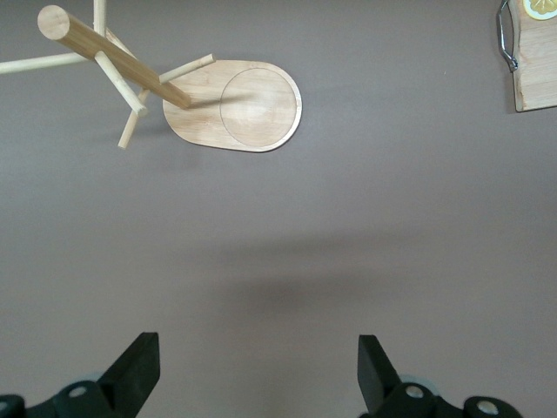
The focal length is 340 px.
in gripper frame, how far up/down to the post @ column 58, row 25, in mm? 191 millimetres up.
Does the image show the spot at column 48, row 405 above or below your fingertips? Below.
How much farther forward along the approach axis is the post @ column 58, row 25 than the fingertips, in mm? Approx. 98 millimetres.
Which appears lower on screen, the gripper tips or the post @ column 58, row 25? The gripper tips.
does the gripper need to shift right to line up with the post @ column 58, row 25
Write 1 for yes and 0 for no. 0
